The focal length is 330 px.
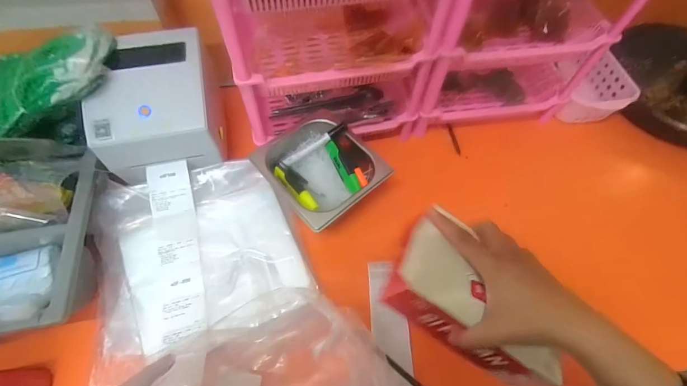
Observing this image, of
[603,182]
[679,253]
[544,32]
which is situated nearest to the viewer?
[544,32]

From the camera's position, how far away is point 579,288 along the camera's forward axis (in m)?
1.115

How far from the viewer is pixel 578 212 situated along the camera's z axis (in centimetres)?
107.3

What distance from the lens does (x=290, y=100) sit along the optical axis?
2.235ft

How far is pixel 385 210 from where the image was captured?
636 mm

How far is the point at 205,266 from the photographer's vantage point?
500 millimetres

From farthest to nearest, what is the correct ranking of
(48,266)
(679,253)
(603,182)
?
(603,182) → (679,253) → (48,266)

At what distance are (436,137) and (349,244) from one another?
0.276 metres

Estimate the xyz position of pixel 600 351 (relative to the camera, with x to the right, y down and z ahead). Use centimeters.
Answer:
(20.2, 12.4, 26.2)

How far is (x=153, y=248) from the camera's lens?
0.503 m

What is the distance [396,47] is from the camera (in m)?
0.516

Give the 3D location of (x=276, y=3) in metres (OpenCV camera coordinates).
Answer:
(-0.119, -0.333, 0.587)

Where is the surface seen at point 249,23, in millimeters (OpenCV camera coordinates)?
(-159, -286, 563)

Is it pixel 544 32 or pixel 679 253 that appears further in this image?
pixel 679 253

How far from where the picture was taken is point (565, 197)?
3.568 ft

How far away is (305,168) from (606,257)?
3.374 ft

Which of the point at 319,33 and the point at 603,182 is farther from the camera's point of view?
the point at 603,182

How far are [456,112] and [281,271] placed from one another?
48.9 centimetres

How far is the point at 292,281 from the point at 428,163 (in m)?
0.345

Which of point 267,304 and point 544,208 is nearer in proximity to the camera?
point 267,304

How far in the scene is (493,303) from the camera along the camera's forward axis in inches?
12.10

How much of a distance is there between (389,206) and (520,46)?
36.7cm

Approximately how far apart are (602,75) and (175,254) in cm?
89.3
